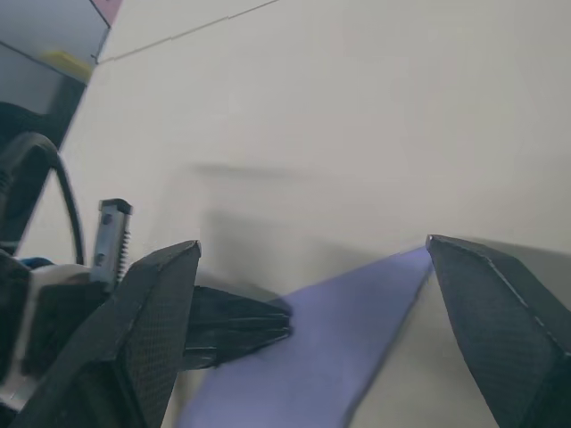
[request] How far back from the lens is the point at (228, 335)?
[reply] It's 131 millimetres away.
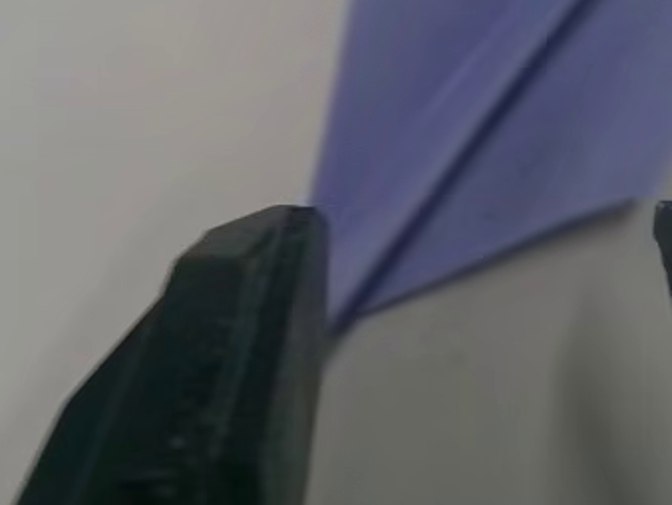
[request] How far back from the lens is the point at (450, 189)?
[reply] It's 136 millimetres away.
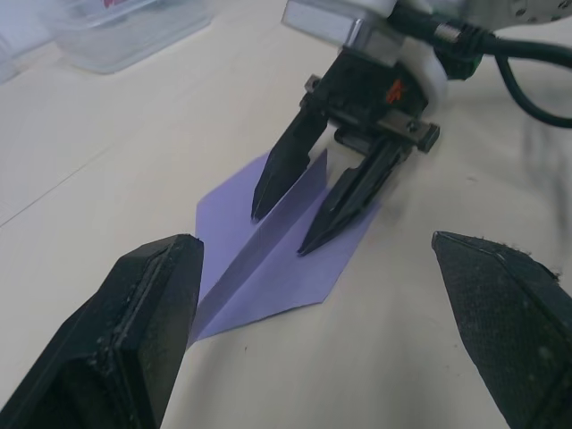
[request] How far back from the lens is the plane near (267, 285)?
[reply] It's 179 millimetres away.
